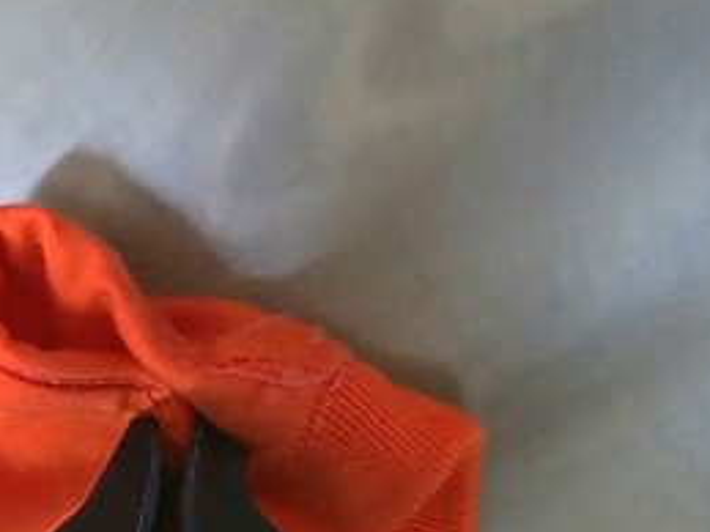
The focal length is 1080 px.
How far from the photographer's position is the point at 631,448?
148 mm

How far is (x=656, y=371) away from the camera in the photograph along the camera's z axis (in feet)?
0.476

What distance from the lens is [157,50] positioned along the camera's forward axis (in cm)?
13.8

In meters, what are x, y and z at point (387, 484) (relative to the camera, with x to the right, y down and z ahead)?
(0.004, 0.029, 0.144)

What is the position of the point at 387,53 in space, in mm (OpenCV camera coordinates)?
(4, -26, 136)

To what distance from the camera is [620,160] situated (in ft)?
0.453

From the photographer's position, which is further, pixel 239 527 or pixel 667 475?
pixel 667 475

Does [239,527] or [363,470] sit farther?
[363,470]

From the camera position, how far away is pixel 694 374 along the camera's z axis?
14.5 centimetres

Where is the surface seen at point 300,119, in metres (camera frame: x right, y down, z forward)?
(-0.007, -0.019, 0.139)

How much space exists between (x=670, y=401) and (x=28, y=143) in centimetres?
9.2

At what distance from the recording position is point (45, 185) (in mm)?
144

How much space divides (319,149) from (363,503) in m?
0.048

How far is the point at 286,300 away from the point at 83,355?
0.092ft

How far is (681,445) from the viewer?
0.148 m

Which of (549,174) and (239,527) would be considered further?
(549,174)

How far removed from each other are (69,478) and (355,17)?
72 millimetres

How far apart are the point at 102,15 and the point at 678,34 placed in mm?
71

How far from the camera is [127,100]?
0.140 m

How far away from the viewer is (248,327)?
14.0cm
